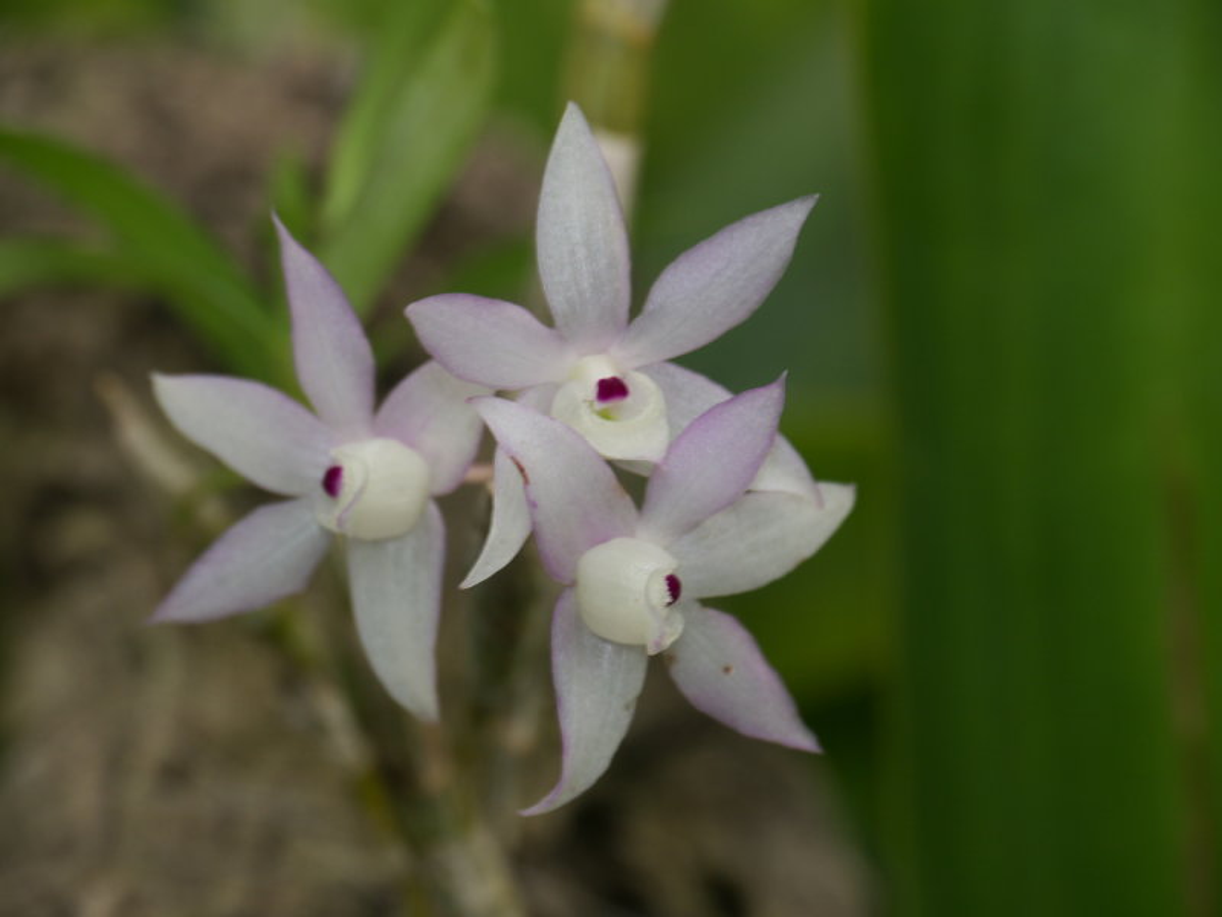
the pale purple petal at <582, 240> overall length: 1.8 centimeters
the pale purple petal at <582, 240> width across: 0.7 centimeters
the pale purple petal at <582, 240> z distance from camera: 14.6 centimeters
d(the flower center at <630, 593>, the pale purple petal at <582, 240>): 2.7 centimeters
distance from camera to the flower center at <630, 593>: 14.1 centimeters
